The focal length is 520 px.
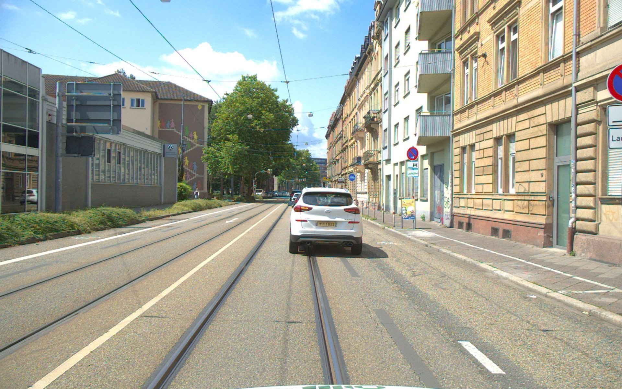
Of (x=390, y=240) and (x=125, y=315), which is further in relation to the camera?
(x=390, y=240)

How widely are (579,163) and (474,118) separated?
26.8 ft

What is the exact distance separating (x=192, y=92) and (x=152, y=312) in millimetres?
75458

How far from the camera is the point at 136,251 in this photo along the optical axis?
42.4ft

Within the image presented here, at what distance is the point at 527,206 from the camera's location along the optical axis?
16.1 meters

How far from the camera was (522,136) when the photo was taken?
655 inches

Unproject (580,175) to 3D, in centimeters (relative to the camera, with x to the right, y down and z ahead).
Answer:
(657, -38, 1301)

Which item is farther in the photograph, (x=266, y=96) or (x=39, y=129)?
(x=266, y=96)

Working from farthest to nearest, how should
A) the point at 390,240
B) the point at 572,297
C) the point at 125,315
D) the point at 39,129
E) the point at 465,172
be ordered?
the point at 39,129 > the point at 465,172 > the point at 390,240 > the point at 572,297 > the point at 125,315

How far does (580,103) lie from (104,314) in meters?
12.0

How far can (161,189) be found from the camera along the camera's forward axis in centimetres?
4986

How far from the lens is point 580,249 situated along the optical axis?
12946 mm

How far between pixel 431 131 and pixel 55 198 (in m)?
19.9

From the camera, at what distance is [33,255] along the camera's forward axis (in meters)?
11.9

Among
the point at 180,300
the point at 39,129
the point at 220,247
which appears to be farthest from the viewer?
the point at 39,129

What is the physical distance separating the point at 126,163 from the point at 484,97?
28.9 m

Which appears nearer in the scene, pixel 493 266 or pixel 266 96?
pixel 493 266

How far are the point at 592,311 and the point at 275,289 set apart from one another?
459 centimetres

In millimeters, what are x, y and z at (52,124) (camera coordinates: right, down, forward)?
(-13920, -3364, 27662)

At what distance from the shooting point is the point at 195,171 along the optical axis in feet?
252

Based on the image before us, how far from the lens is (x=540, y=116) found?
50.3 ft

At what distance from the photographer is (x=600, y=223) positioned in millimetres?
12281

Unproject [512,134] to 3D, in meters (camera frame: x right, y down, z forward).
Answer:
(6.68, -1.84, 17.82)
